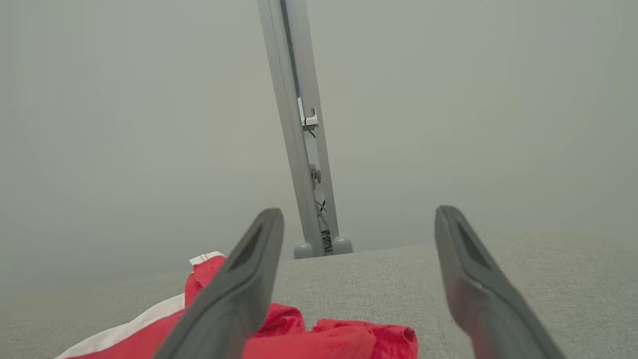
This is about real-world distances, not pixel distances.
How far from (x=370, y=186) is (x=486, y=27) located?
13.30 inches

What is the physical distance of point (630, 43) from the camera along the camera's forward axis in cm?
58.8

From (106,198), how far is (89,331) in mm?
406

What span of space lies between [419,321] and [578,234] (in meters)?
0.262

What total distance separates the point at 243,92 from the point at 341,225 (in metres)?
0.309

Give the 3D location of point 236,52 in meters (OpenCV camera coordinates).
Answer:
(-0.135, -0.209, 0.638)

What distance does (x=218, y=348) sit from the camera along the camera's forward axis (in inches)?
2.70

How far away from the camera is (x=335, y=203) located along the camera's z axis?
0.730 metres

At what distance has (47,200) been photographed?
2.390ft

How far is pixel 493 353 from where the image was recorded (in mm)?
65

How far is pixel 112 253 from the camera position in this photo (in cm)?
76.3

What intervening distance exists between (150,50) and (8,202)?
1.313 ft

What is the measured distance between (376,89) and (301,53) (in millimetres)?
140

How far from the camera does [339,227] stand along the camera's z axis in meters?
0.747

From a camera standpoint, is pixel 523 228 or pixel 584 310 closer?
pixel 584 310

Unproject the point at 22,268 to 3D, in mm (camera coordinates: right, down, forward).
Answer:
(-579, 175, 776)

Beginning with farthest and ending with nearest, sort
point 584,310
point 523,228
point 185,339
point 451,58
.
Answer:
point 523,228
point 451,58
point 584,310
point 185,339

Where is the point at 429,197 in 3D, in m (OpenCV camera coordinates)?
(0.213, 0.035, 0.709)

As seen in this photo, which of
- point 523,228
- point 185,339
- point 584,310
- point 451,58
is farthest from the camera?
point 523,228

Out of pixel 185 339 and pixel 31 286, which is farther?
pixel 31 286

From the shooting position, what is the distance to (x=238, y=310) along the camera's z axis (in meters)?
0.078

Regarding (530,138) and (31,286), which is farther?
(31,286)

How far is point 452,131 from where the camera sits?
66.3 cm
